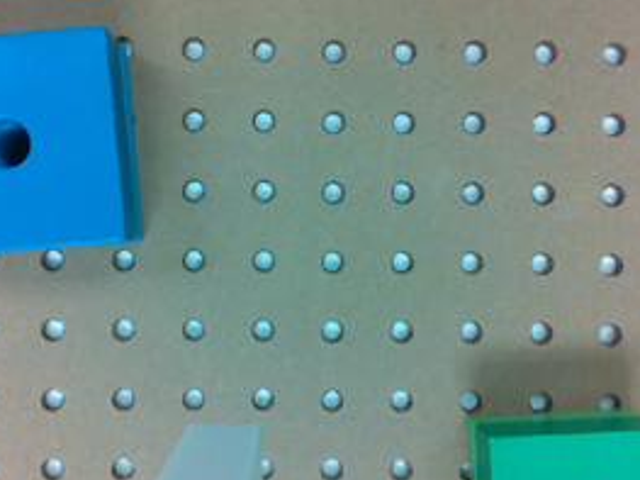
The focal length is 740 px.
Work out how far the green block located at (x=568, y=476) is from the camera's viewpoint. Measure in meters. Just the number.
0.245

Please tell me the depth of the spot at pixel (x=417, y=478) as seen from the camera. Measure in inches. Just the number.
10.8

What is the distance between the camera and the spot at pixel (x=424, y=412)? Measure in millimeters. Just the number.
274

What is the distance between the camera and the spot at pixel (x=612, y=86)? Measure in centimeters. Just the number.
27.5

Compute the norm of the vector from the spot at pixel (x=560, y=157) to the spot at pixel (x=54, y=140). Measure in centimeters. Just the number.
17.6

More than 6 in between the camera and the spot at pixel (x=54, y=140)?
Yes

